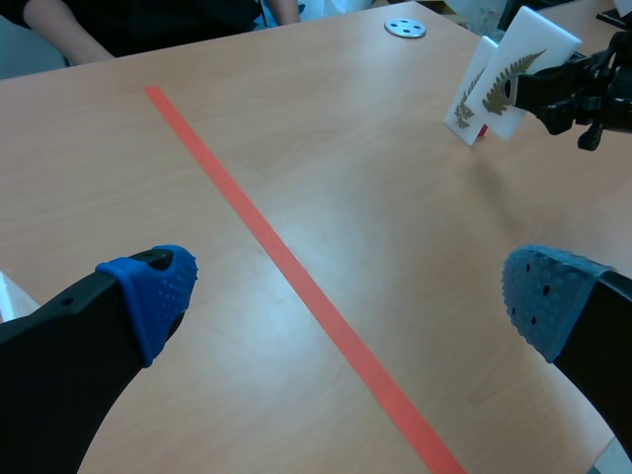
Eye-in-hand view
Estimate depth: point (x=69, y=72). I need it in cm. 48.3 cm
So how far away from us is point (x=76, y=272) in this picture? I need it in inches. 12.6 in
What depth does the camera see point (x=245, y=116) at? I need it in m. 0.461 m
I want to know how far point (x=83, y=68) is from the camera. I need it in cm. 49.0 cm
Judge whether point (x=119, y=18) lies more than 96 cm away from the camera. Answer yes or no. No
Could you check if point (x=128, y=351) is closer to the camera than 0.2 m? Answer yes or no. Yes
